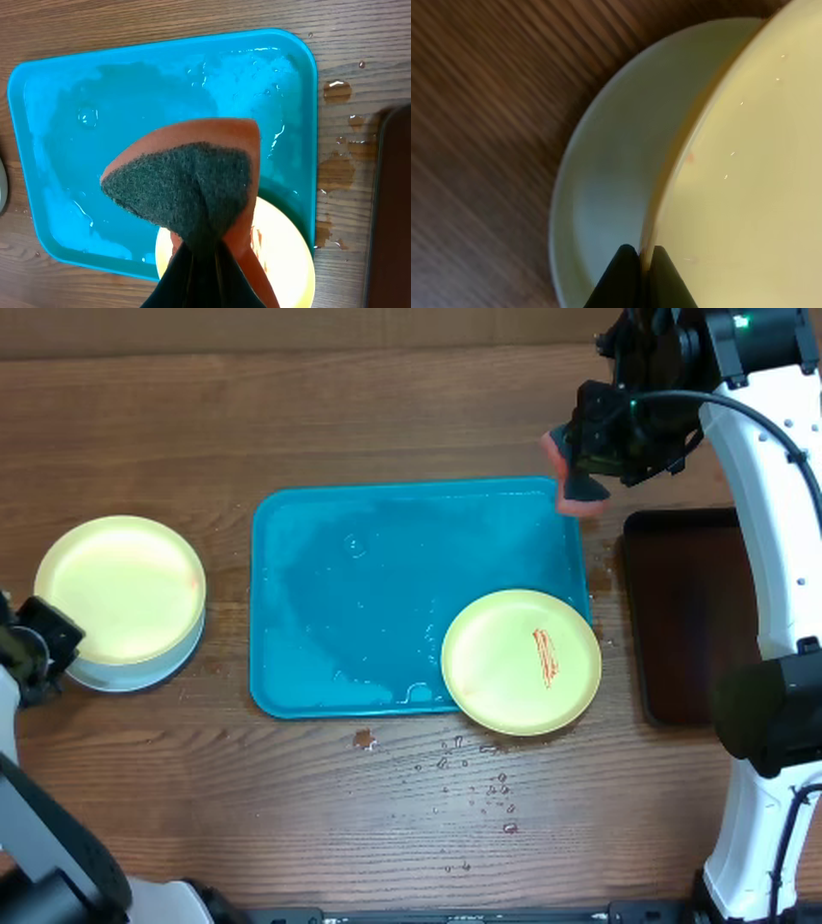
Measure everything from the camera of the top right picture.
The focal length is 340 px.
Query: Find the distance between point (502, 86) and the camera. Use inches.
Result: 5.8 in
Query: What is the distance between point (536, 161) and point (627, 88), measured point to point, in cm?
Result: 5.3 cm
